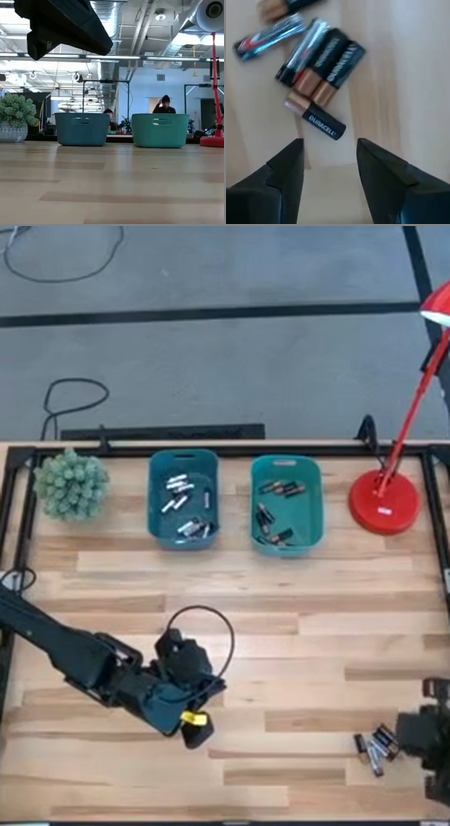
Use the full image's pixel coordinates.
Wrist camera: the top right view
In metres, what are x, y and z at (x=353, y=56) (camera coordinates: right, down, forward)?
(0.010, -0.037, 0.138)

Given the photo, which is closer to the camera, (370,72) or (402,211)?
(402,211)

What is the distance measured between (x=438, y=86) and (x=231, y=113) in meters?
0.159

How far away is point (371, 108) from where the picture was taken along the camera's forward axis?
0.160 meters

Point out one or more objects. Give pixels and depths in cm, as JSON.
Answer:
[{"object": "black-and-copper battery", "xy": [322, 125], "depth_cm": 14.7}]

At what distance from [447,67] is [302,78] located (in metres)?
0.105

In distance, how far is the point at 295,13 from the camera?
13.3cm

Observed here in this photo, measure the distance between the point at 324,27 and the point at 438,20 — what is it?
81 millimetres

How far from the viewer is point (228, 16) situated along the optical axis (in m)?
0.135

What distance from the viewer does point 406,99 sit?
16.1 cm

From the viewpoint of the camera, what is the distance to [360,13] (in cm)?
14.5

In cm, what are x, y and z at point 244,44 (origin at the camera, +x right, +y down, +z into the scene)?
(-6.3, -4.5, 12.9)

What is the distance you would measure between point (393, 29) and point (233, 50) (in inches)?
4.55

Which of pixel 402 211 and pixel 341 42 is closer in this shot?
pixel 402 211

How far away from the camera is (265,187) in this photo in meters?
0.056

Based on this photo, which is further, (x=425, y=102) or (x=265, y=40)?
(x=425, y=102)

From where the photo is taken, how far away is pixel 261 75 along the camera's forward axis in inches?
5.74

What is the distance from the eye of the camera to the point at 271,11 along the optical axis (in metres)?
0.129
